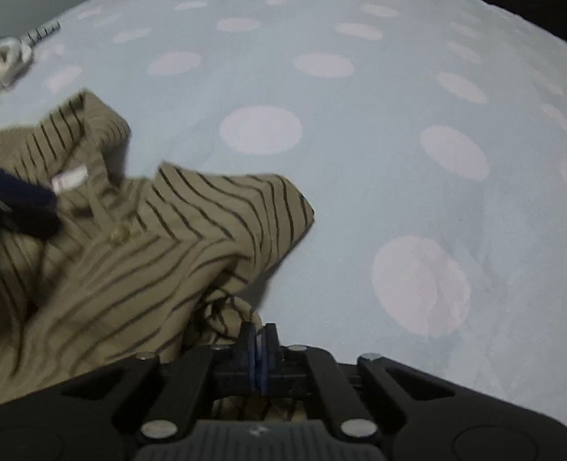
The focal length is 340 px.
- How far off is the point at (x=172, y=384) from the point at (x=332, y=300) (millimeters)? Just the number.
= 128
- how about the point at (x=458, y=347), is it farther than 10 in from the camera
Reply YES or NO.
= NO
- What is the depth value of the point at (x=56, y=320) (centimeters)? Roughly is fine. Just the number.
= 15
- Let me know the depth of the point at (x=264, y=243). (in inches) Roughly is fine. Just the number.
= 7
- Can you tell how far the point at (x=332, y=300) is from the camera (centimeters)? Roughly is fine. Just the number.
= 19
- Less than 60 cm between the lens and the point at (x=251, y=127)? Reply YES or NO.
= YES
